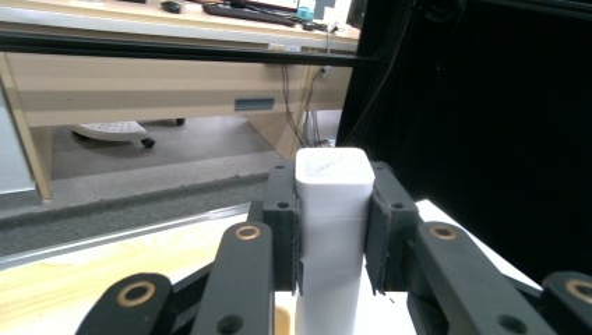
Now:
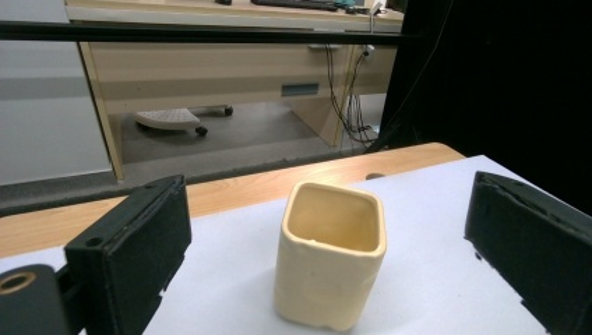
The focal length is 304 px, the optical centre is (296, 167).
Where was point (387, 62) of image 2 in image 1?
[343, 79]
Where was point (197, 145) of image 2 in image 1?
[142, 158]
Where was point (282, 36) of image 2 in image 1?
[232, 55]
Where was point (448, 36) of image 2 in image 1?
[401, 61]
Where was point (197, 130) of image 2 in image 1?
[143, 141]
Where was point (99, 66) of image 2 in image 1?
[18, 72]
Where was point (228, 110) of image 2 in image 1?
[179, 120]
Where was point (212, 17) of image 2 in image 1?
[159, 26]
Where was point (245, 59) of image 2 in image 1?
[194, 71]
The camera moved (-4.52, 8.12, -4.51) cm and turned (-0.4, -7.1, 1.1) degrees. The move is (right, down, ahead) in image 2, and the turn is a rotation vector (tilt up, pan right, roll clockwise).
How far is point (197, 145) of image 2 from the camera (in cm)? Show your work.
In image 1: (142, 158)
Lens distortion: small
Corrected for the turn = (142, 158) rotated by (0.4, 7.1, -1.1) degrees = (187, 159)
Shift in y = 159 - 145 = 14 px
Pixels from centre = 159 - 167 = -8 px
Depth = (focal length · move down - pixels from centre · move ahead) / shift = (304 · 8.12 - (-8) · (-4.51)) / 14 = (2468.48 - 36.08) / 14 = 2432.4 / 14 = 173.7 cm
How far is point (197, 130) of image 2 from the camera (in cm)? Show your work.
In image 1: (143, 141)
Lens distortion: small
Corrected for the turn = (143, 141) rotated by (0.4, 7.1, -1.1) degrees = (187, 143)
Shift in y = 143 - 130 = 13 px
Pixels from centre = 143 - 167 = -24 px
Depth = (focal length · move down - pixels from centre · move ahead) / shift = (304 · 8.12 - (-24) · (-4.51)) / 13 = (2468.48 - 108.24) / 13 = 2360.24 / 13 = 181.6 cm
